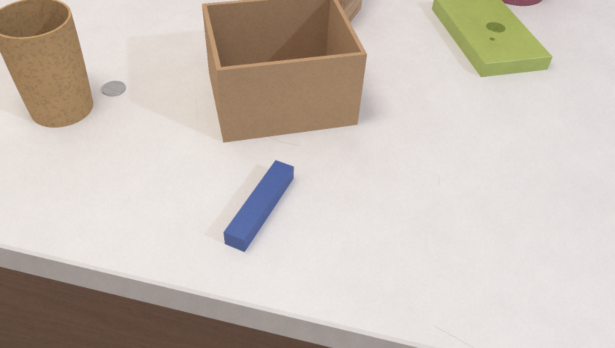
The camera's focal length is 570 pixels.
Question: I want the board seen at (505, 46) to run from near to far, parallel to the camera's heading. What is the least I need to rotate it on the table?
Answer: 15 deg

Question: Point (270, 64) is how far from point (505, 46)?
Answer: 256 mm

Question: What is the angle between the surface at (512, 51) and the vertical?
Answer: 90 deg

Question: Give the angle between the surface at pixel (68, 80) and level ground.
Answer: 88 deg

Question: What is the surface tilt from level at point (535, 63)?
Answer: 90 deg

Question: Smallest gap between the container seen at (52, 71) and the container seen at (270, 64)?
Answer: 98 mm

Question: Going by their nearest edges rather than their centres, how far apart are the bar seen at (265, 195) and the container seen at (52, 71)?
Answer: 168 mm

